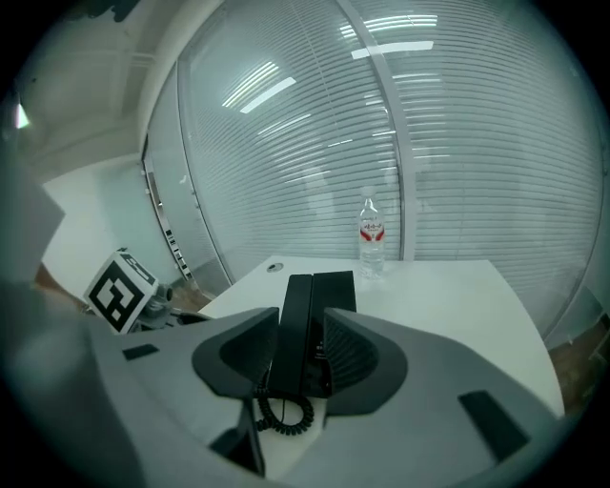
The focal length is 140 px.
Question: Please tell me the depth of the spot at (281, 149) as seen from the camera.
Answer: Estimated at 45.5 cm.

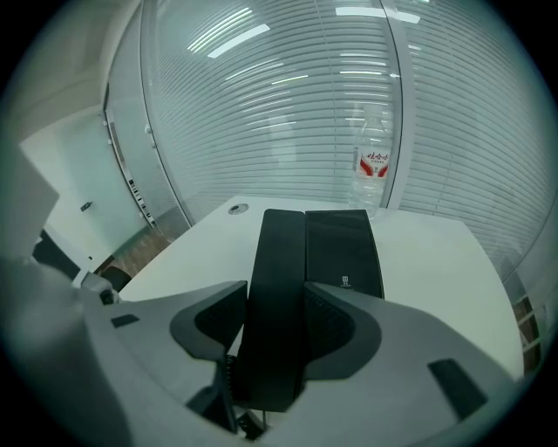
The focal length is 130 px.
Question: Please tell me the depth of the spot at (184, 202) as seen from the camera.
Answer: Estimated at 75.4 cm.

